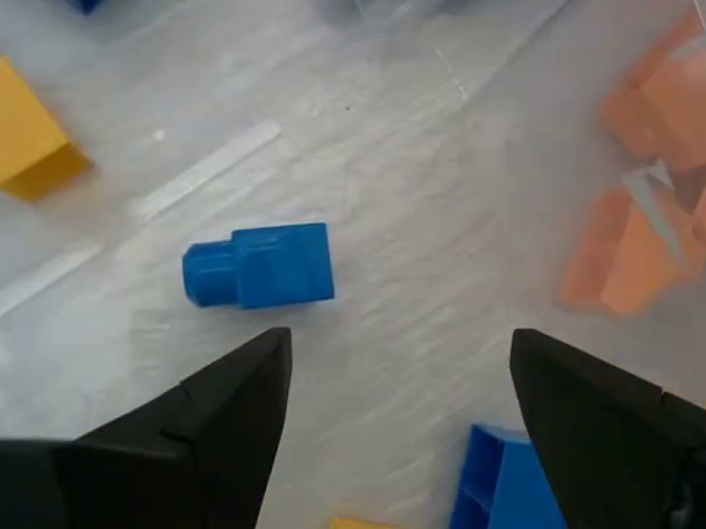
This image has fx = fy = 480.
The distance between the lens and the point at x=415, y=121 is 24.3 cm.
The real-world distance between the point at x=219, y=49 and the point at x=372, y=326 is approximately 15.0 cm.
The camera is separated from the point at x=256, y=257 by 18.7 cm.
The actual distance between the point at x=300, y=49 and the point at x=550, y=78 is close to 13.9 cm.
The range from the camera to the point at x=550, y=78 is 26.5 cm.
